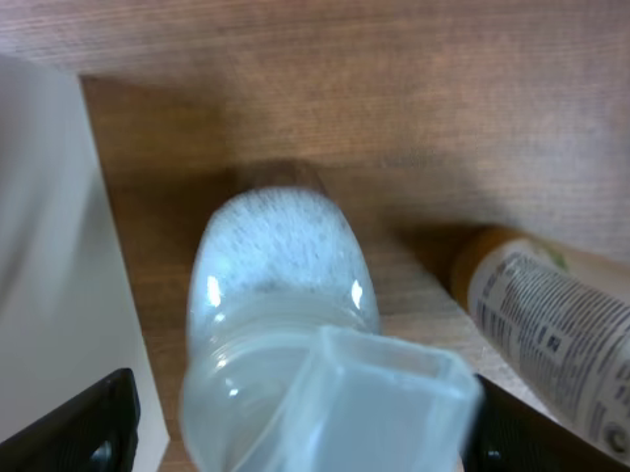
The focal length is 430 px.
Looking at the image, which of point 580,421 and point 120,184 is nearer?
point 580,421

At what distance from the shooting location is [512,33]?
0.597ft

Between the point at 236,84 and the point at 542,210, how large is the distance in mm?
152

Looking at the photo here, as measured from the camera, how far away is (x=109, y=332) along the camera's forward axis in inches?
6.94

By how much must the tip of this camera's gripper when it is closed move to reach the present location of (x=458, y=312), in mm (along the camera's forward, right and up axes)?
(117, 73, -3)

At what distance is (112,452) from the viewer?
80 mm

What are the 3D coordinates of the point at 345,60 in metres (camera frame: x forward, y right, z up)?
(0.181, 0.013, 0.075)

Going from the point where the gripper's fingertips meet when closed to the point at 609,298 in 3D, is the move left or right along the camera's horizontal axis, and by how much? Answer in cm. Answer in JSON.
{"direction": "right", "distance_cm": 8.6}

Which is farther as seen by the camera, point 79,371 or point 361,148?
point 361,148

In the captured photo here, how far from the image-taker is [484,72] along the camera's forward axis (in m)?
0.18

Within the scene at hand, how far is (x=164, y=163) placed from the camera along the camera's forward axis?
0.617 ft

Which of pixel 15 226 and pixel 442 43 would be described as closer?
pixel 15 226

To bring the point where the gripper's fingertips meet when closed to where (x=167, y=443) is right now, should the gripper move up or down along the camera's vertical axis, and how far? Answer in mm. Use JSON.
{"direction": "down", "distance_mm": 75}

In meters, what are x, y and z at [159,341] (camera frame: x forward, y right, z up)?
(0.208, -0.077, -0.052)

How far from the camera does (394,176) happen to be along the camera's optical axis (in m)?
0.19

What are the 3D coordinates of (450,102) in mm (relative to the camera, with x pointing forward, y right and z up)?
(188, 60, 59)

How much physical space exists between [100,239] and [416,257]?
142 millimetres

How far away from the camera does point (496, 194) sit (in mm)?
198

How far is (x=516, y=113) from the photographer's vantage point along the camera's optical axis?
190mm

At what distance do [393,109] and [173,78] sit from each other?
3.76 inches

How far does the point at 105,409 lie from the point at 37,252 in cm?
8.6

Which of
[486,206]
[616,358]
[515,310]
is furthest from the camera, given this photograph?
[486,206]

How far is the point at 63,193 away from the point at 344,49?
0.13 m

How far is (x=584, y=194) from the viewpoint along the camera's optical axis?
20.0cm

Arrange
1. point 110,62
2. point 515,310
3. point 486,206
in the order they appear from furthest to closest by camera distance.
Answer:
point 486,206 → point 110,62 → point 515,310

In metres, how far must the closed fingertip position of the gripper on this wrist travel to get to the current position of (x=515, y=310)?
0.09
